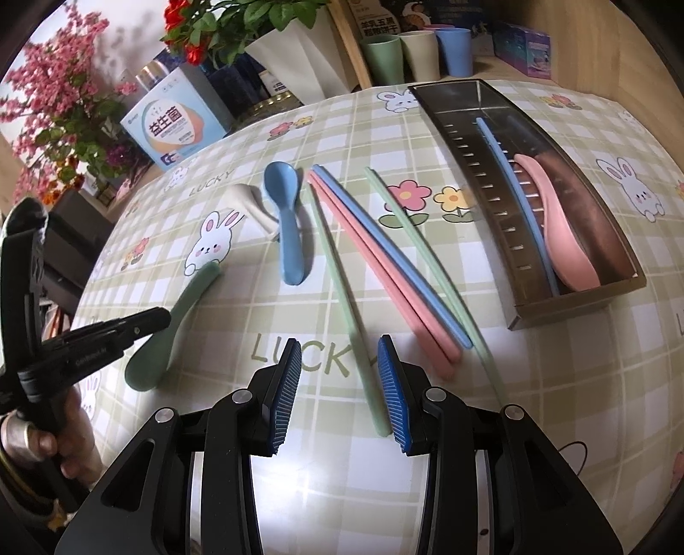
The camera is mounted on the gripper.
What's the camera depth reading for the surface at (358, 107)? [centimetres] Round it. Just the number.
=> 32
Is it the surface at (387, 148) or the surface at (467, 199) that's closer to the camera?
=> surface at (467, 199)
How far apart are the surface at (453, 227) and the surface at (234, 85) in real space, point to point? [centimetres] Round it. Just the number.
=> 70
Need the closer of the surface at (411, 90) and the surface at (234, 85) to the camera.
=> surface at (411, 90)
Need depth of the surface at (310, 200) from the camera. [centimetres] Round it. Just the number.
=> 24
